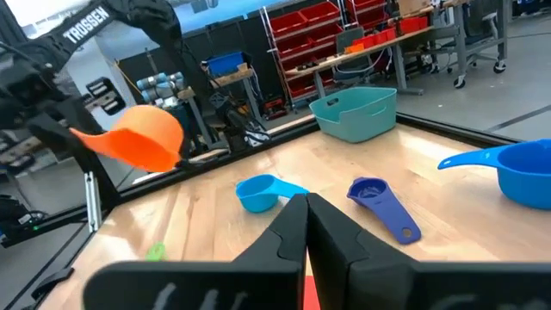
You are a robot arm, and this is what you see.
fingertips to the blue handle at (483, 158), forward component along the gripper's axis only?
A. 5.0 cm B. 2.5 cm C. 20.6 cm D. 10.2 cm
C
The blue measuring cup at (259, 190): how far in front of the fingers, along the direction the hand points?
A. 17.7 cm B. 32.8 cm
B
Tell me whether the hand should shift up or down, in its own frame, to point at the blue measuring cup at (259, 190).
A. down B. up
A
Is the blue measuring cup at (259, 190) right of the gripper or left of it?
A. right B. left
B
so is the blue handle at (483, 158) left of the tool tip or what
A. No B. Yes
A
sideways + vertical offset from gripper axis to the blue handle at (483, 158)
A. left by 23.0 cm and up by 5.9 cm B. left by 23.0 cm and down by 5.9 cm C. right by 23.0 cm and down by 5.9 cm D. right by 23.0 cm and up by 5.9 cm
C
